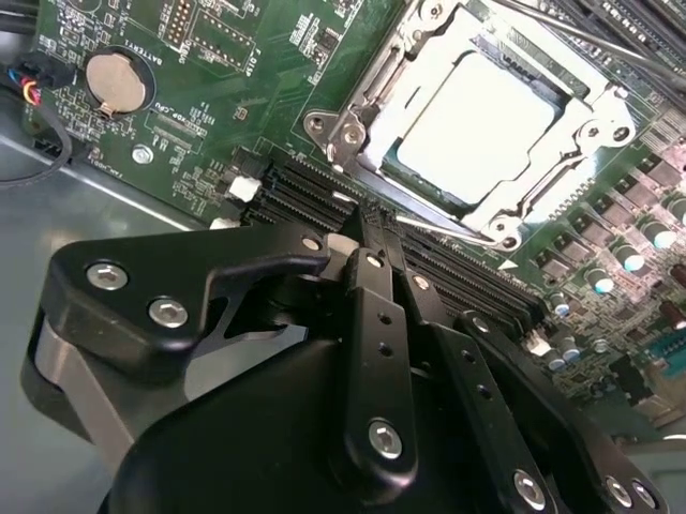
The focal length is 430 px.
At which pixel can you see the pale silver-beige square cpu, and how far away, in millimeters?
(482, 120), 143 millimeters

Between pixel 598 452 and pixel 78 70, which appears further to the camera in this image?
pixel 78 70

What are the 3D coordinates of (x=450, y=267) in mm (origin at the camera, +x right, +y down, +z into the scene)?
(48, 5, 187)

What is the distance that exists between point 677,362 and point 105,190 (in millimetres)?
270

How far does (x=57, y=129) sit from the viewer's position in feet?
0.471

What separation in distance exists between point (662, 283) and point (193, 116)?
0.210 metres

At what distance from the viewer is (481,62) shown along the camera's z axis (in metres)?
0.132

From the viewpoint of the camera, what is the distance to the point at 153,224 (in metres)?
0.169

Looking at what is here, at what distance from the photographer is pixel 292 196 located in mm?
170

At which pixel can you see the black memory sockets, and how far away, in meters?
(312, 193), 0.170 meters

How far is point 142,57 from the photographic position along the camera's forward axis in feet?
0.473

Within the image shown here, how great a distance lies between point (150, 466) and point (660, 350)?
0.241 m

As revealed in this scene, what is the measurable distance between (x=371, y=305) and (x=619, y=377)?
7.36 inches

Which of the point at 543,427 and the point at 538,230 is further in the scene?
the point at 538,230

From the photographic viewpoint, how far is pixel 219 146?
16.2 cm

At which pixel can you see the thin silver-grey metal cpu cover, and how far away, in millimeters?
(370,133), 148 millimeters

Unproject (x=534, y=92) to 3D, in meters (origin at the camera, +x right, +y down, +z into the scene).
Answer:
(0.063, -0.053, 0.137)

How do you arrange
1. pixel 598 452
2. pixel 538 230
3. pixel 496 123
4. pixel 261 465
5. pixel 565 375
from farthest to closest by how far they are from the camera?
pixel 565 375, pixel 538 230, pixel 496 123, pixel 598 452, pixel 261 465

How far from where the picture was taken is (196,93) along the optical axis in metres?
0.151

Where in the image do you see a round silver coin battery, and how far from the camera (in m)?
(113, 81), 0.144 m

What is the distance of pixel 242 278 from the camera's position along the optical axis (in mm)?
92
